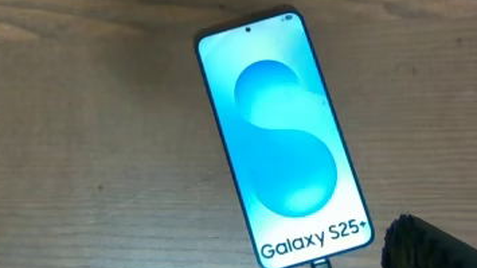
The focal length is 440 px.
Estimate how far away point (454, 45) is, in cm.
29.6
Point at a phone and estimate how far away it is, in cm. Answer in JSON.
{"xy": [281, 138], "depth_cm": 28.1}
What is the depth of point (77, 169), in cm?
29.4
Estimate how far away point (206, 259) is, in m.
0.28
